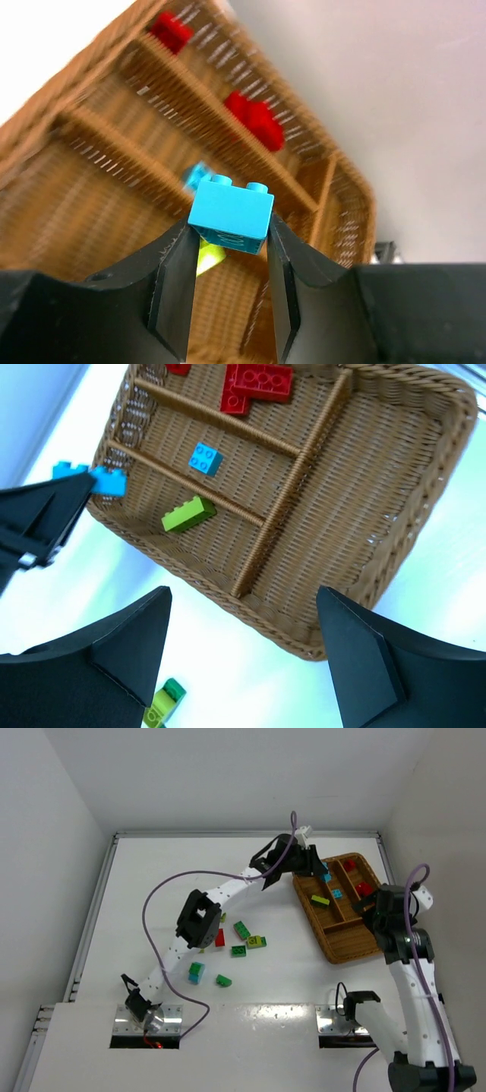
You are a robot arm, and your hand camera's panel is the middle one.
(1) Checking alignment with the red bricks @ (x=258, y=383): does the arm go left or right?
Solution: Right, as far as I can tell.
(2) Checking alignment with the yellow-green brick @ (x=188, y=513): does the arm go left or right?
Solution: Left, as far as I can tell.
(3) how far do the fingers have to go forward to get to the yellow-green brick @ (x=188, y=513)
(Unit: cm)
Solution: Around 20.0 centimetres forward.
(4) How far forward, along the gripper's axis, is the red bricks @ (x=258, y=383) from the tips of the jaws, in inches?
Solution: Approximately 11.4 inches.
